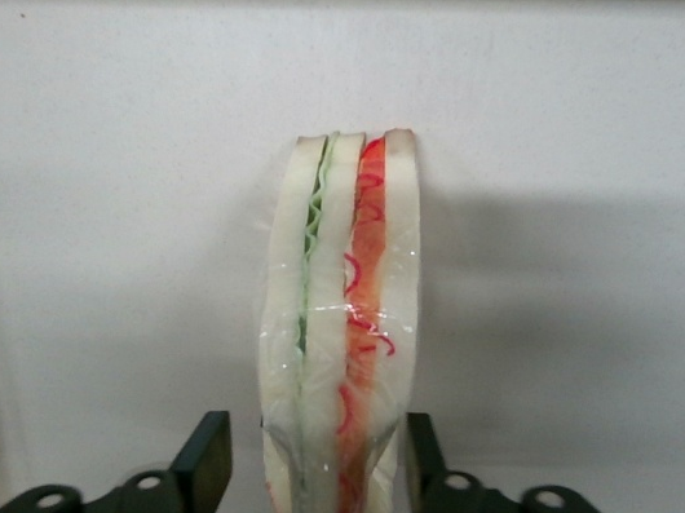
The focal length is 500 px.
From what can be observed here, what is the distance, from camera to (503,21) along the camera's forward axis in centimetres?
18.3

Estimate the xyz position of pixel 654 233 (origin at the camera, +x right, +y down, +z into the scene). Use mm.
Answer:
(127, -9, 199)

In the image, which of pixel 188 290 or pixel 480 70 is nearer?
pixel 480 70

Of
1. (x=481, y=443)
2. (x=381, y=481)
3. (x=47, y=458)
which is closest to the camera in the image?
(x=381, y=481)

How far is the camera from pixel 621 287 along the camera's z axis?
20.6 centimetres

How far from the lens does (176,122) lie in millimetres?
204

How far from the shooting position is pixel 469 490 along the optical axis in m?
0.108

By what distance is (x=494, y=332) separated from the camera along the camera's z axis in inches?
8.53

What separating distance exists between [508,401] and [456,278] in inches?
2.56

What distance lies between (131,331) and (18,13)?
13.5 cm

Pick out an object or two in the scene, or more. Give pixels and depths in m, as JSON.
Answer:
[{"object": "sandwich", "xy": [343, 344], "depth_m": 0.145}]

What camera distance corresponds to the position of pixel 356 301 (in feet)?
0.488

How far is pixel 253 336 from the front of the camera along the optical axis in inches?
8.97

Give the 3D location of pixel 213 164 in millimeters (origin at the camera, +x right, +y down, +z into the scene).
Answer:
(-52, -37, 208)

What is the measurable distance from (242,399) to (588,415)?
162mm

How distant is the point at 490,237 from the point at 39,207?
192 mm

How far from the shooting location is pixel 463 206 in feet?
0.666
